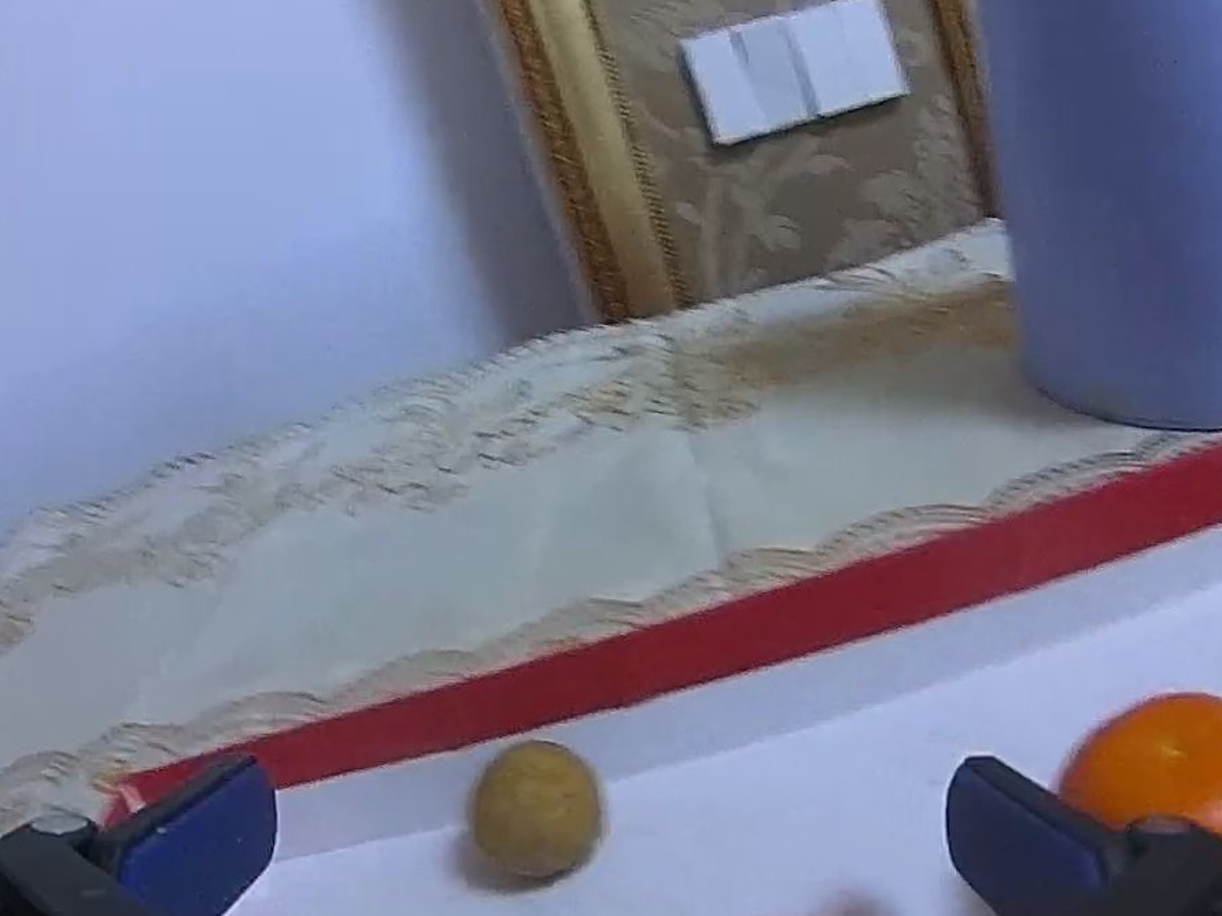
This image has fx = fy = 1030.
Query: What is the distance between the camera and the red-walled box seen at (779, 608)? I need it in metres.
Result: 0.219 metres
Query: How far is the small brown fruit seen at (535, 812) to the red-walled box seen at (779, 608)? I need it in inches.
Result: 2.7 inches
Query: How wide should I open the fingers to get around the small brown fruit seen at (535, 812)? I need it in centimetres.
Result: 2.7 centimetres
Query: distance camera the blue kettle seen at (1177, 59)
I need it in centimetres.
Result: 23.8 centimetres
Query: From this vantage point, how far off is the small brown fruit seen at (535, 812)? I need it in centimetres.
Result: 19.8 centimetres
